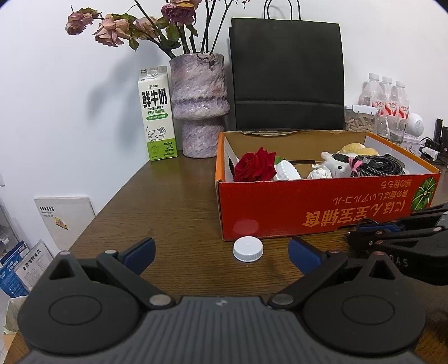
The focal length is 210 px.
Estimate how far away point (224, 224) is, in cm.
20.8
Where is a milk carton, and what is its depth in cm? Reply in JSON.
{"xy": [157, 115], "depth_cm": 45.4}
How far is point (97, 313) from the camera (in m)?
0.045
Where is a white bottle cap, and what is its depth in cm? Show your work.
Location: (248, 248)
Endpoints: (232, 248), (263, 248)
Size in the image = 263 - 232 = 31 px
Physical size ≈ 2.9 cm
Depth = focal length · physical size / size in the image = 210 · 2.9 / 31 = 19.6 cm
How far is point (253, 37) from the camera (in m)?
0.359
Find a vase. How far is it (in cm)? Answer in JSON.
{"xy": [199, 106], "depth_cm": 41.2}
